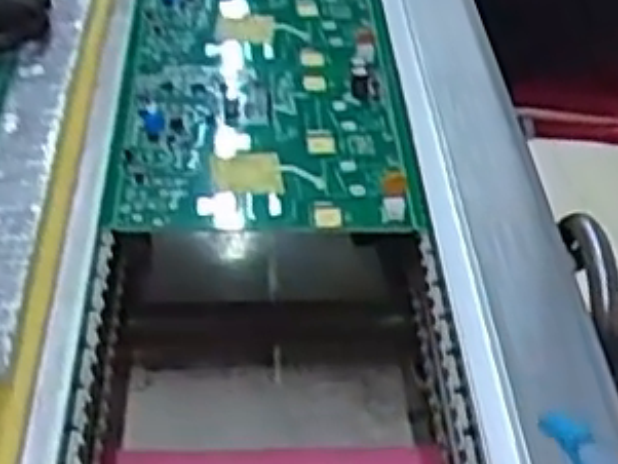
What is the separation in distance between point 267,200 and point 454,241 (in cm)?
7.6

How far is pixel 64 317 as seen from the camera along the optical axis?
401 millimetres

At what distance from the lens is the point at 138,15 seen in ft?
1.968

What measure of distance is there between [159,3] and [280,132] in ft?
0.461

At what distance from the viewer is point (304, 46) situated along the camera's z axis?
58.3 centimetres

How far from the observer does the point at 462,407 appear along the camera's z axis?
38.2cm

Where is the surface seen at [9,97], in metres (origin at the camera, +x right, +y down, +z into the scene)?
(-0.122, -0.055, 0.489)

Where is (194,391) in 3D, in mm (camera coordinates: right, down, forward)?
(-52, 72, 536)

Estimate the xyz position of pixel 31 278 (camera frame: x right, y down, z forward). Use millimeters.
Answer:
(-91, 15, 395)

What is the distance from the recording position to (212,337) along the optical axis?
1.714 feet

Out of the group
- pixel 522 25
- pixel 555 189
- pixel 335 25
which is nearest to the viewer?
pixel 335 25

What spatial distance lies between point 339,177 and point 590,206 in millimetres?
461

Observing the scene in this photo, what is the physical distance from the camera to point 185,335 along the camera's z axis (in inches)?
20.61

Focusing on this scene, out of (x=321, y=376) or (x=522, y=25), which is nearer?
(x=321, y=376)

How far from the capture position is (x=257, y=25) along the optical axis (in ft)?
1.947

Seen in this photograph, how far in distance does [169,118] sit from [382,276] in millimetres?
150

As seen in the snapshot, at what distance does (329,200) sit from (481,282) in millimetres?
78

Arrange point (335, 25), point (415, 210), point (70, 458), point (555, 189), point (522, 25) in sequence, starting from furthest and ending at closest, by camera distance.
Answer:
point (522, 25), point (555, 189), point (335, 25), point (415, 210), point (70, 458)

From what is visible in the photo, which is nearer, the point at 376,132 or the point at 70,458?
the point at 70,458

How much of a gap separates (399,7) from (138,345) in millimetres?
221

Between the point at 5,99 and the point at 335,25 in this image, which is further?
the point at 335,25

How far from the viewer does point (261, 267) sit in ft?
1.985

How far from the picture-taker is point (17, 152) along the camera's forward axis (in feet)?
1.495
